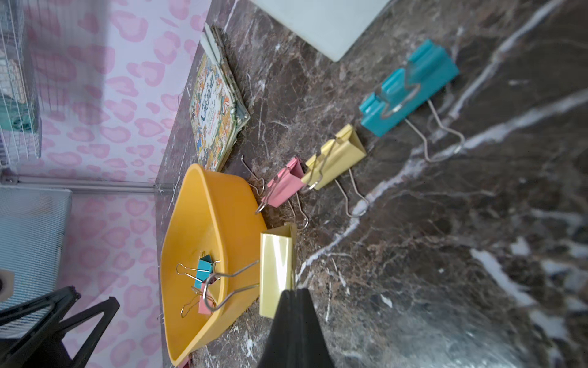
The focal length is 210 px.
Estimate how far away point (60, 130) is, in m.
0.56
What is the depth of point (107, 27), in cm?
42.4
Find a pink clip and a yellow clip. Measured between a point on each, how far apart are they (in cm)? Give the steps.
Pink clip: at (291, 184), depth ~ 19.0 cm
Yellow clip: at (278, 239), depth ~ 9.3 cm
Offset across the image ~ 2.4 cm
Depth offset = 19.0 - 9.3 = 9.7 cm
Straight-line distance = sqrt(offset across the image**2 + depth offset**2) = sqrt(2.4**2 + 9.7**2) = 10.0 cm
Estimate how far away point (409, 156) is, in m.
0.13
